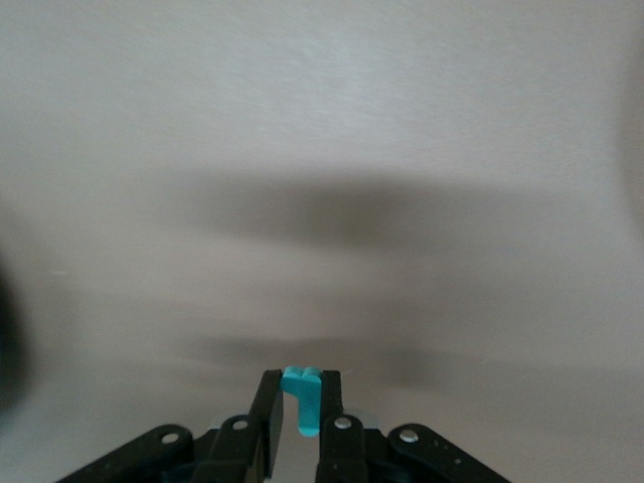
Input: Which object, pixel x=273, y=421 or pixel x=279, y=249, has more distance to the camera?
Output: Pixel x=279, y=249
Input: distance from camera to pixel x=479, y=231?
Output: 181 mm
Input: depth of pixel x=90, y=229
Output: 189 mm
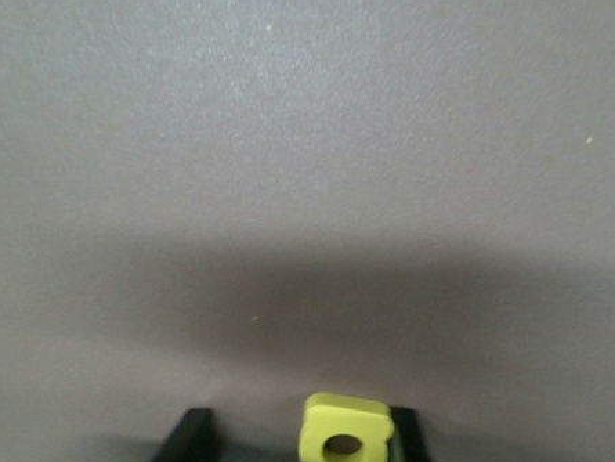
Input: distance from camera to pixel x=223, y=72?
Output: 142 mm
Input: depth of pixel x=423, y=264
Output: 146 mm
